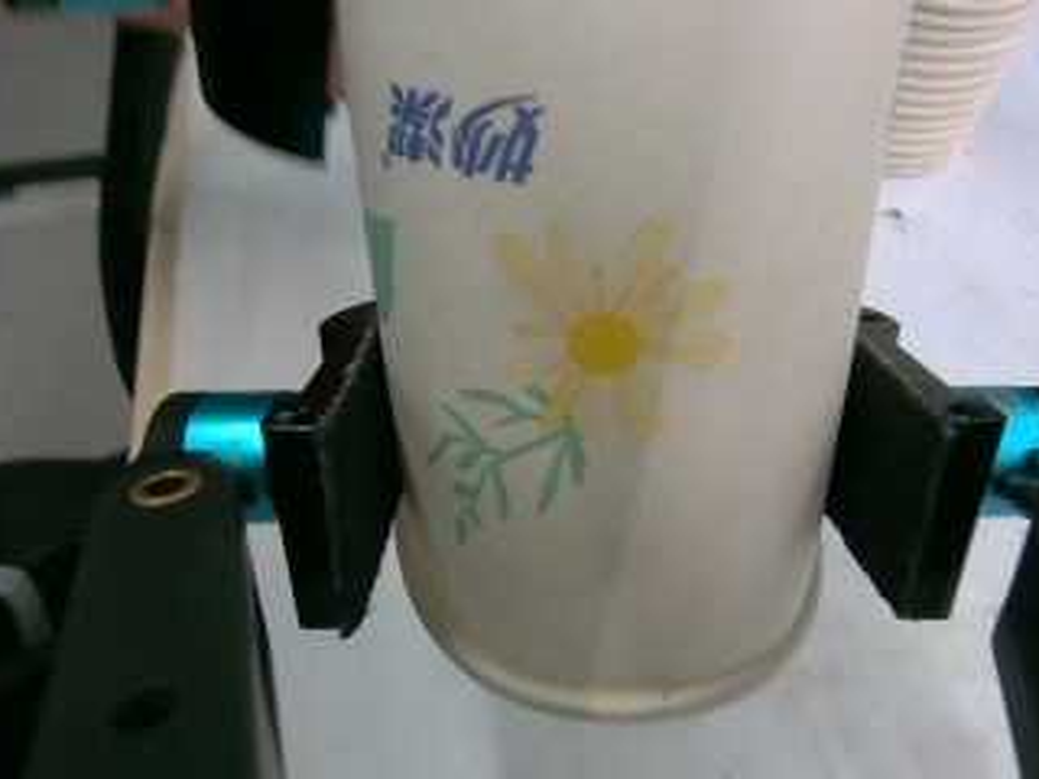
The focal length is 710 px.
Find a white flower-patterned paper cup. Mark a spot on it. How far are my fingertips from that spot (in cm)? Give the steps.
Where the fingertips would meet: pixel (600, 429), depth ≈ 11.2 cm
White flower-patterned paper cup: pixel (618, 150), depth ≈ 6.3 cm
Forward = object depth − fingertip depth = 6.3 − 11.2 = -4.9 cm
Right of the fingertips ≈ -0.2 cm
Down from the fingertips ≈ -2.8 cm
Straight-line distance = √(forward² + right² + down²) = √((-4.9)² + (-0.2)² + (-2.8)²) = 5.6 cm
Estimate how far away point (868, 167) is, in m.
0.072
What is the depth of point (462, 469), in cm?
8.3
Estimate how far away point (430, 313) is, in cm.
7.7
